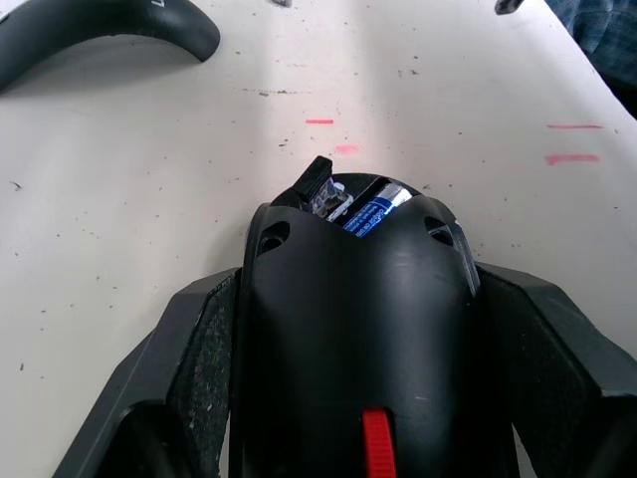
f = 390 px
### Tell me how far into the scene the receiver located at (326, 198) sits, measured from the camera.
Approximately 10.7 cm.

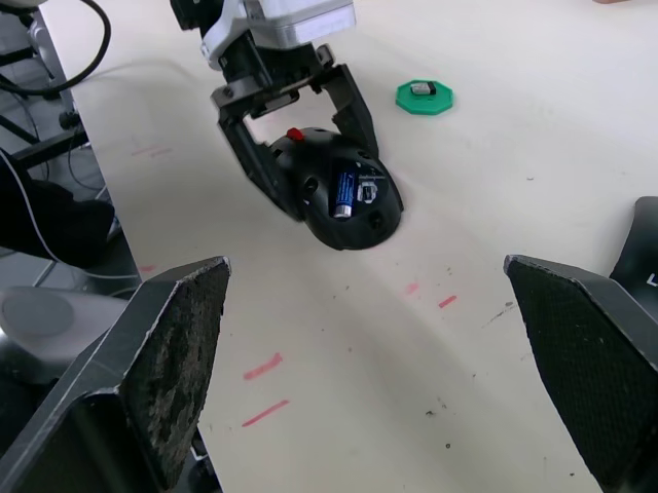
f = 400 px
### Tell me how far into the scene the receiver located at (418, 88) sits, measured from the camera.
Approximately 32.0 cm.

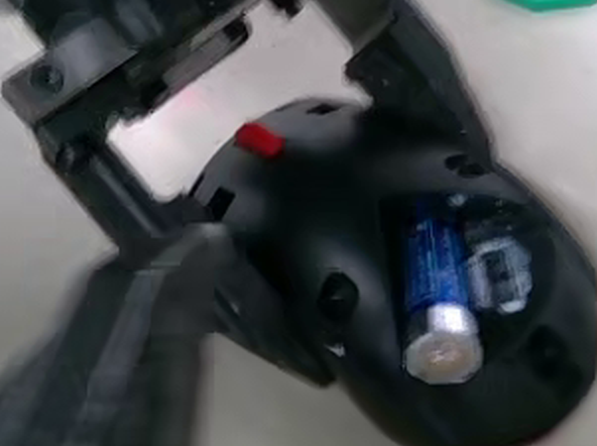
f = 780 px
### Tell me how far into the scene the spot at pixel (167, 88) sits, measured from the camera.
Approximately 17.0 cm.

